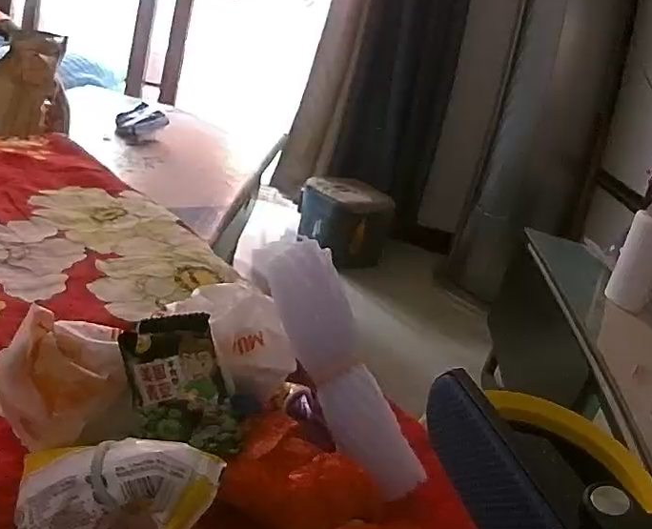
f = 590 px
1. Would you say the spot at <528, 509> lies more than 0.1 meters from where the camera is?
No.
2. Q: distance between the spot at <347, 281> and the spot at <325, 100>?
Best guess: 0.70 meters.
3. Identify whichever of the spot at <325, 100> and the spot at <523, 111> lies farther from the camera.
The spot at <325, 100> is the more distant one.
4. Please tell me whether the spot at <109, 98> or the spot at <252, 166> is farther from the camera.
I think the spot at <109, 98>.
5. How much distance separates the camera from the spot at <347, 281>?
Estimated at 1.97 meters.
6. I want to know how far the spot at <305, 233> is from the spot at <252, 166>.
They're about 0.70 meters apart.
